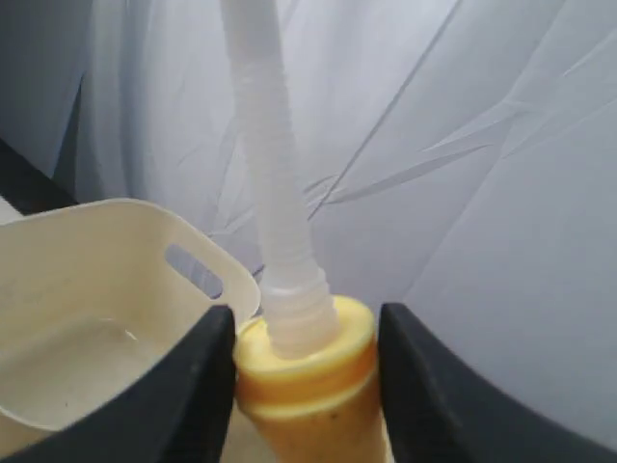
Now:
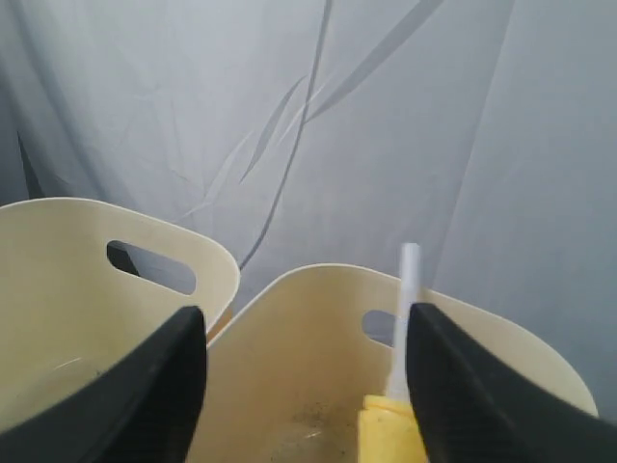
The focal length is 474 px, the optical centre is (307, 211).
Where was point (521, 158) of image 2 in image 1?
[457, 283]
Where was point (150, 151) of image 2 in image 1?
[196, 179]
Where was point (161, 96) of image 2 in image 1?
[223, 146]
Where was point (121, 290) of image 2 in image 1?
[164, 281]
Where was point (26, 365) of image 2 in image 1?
[79, 310]
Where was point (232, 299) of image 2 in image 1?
[254, 313]
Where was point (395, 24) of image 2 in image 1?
[405, 168]
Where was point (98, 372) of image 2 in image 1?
[121, 333]
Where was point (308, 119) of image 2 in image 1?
[325, 203]
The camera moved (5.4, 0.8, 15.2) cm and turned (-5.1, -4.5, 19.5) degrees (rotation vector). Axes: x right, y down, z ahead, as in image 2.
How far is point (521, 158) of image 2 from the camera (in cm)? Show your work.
In image 1: (457, 283)
Lens distortion: small
With the camera's turn undone = (457, 283) rotated by (5.1, 4.5, -19.5) degrees = (506, 181)
Shift in y = 181 - 158 = 23 px
Pixels from centre = 181 - 211 = -30 px
Depth = (focal length · move down - pixels from centre · move ahead) / shift = (474 · 0.8 - (-30) · 15.2) / 23 = (379.2 - (-456)) / 23 = 835.2 / 23 = 36.3 cm
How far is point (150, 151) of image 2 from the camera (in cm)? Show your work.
In image 1: (196, 179)
Lens distortion: small
With the camera's turn undone = (196, 179) rotated by (5.1, 4.5, -19.5) degrees = (222, 170)
Shift in x = 222 - 150 = 72 px
Pixels from centre = 222 - 307 = -85 px
Depth = (focal length · move right - pixels from centre · move ahead) / shift = (474 · 5.4 - (-85) · 15.2) / 72 = (2559.6 - (-1292)) / 72 = 3851.6 / 72 = 53.5 cm
